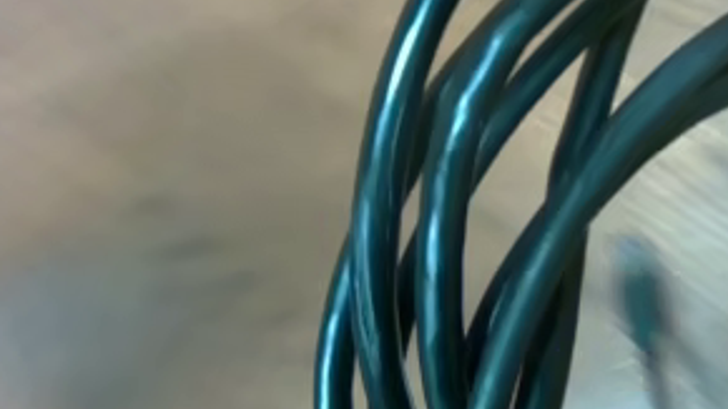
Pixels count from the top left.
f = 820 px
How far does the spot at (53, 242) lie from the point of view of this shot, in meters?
0.463 m
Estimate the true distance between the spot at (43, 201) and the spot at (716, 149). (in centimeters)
35.0 cm
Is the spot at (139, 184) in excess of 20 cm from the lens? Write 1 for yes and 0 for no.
1
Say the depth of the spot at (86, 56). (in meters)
0.470 m
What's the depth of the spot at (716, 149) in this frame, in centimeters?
28.9 cm
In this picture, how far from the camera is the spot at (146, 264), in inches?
16.8 in
